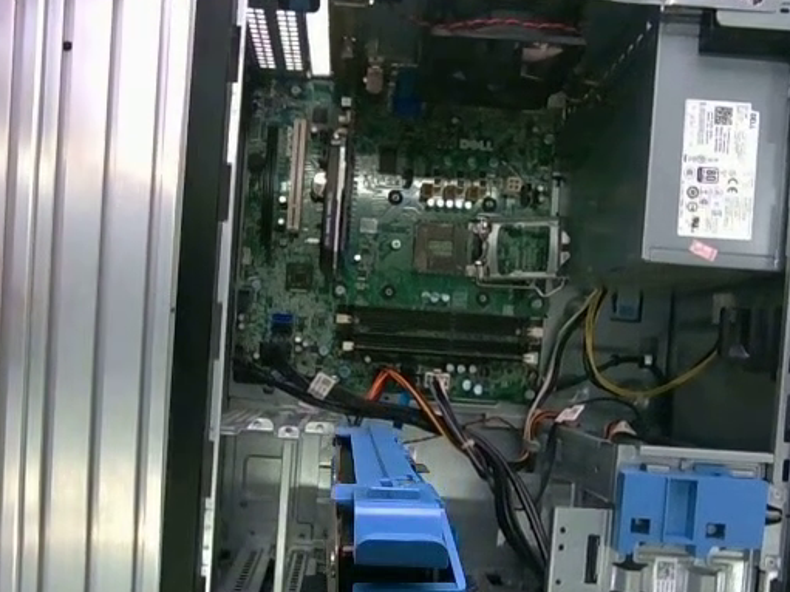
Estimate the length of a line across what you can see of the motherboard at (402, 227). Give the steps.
True size ≈ 20.2 cm
Endpoints: (391, 365), (412, 111)
Size in the image = sqrt((412 - 391)^2 + (365 - 111)^2) = 255 px
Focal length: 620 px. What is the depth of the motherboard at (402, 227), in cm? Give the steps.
Depth = focal length * true size / size in the image = 620 * 20.2 / 255 = 49.1 cm
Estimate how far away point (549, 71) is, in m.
0.384
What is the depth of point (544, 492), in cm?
42.5
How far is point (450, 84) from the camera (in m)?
0.402
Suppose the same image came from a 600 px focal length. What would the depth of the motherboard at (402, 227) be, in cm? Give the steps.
Depth = focal length * true size / size in the image = 600 * 20.2 / 255 = 47.5 cm
